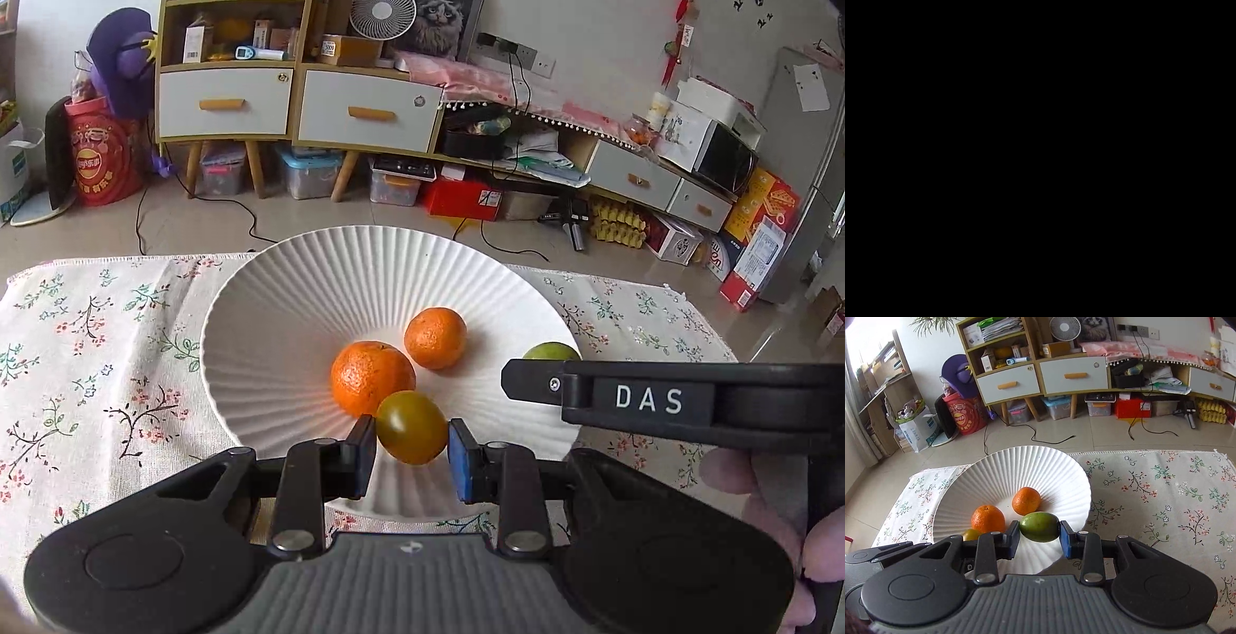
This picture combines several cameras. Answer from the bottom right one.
In terms of distance from the camera, does the floral tablecloth seen at (1163, 493) exceed the olive fruit seen at (971, 534)? Answer: yes
What distance separates the green fruit seen at (1039, 526) from the camera? No need to be exact. Answer: 130mm
What is the direct line distance between the floral tablecloth seen at (1163, 493) and the olive fruit seen at (971, 534)? No need to be exact. Answer: 254mm
In three-dimensional space, how far apart are the green fruit seen at (1039, 526) and the white ribbed plate seen at (1041, 463)? No need to be exact. Answer: 145mm
